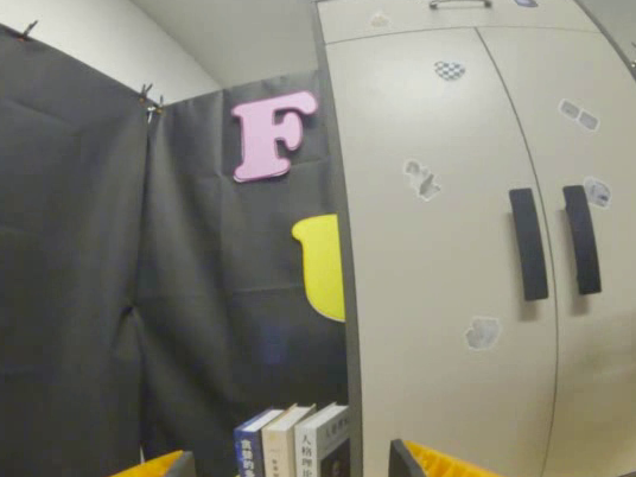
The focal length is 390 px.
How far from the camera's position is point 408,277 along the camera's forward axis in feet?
1.584

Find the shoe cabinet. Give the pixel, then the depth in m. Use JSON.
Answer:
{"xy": [432, 331], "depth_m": 0.461}

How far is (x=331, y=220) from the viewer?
113.8 centimetres

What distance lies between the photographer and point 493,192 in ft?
1.543

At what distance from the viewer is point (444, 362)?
0.449 meters

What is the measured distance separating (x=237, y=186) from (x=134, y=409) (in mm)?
889

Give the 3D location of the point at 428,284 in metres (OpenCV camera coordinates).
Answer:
(0.145, 0.065, 0.474)

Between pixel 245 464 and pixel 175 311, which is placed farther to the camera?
pixel 175 311

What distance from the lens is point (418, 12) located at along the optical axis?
1.861 ft

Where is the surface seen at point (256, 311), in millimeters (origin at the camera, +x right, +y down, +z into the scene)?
(-185, 252, 1123)

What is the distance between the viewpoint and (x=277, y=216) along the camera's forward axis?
1.193m

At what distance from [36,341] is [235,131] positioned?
1.006 m

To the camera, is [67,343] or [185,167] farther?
[185,167]

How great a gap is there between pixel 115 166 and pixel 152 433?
3.389 ft

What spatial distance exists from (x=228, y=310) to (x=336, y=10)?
97.8cm

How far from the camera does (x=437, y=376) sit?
0.449 m

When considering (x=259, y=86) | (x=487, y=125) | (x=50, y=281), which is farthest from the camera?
(x=259, y=86)

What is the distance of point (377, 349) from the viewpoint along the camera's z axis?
1.572 feet
